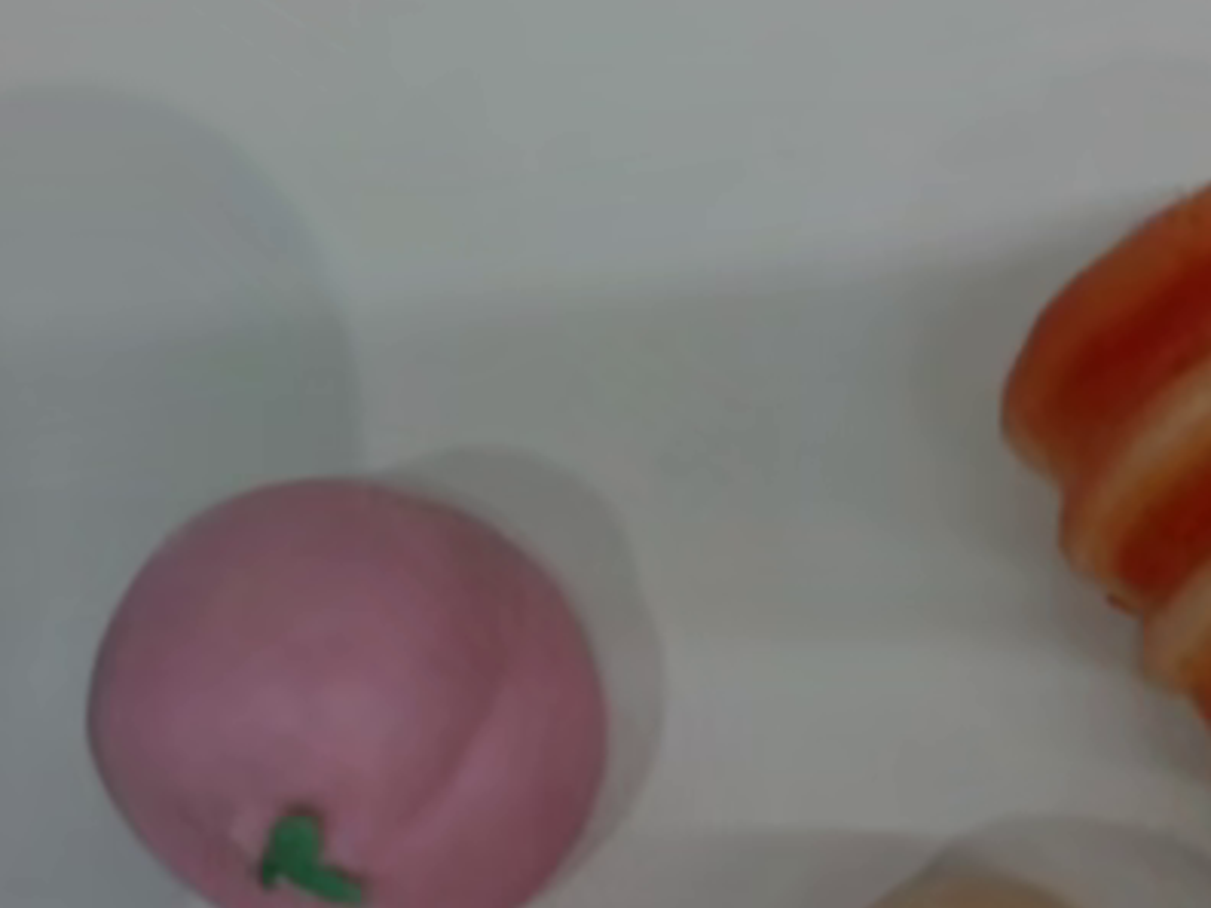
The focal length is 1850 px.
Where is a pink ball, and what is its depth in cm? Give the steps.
Position in the image: (350, 704)
Edges: (124, 605), (578, 832)
Size in the image = √((578 − 124)² + (832 − 605)²) = 508 px
Physical size ≈ 6.3 cm
Depth = focal length × physical size / size in the image = 1850 × 6.3 / 508 = 22.9 cm
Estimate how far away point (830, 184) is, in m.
0.261
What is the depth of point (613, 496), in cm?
26.0
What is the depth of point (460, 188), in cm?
28.3
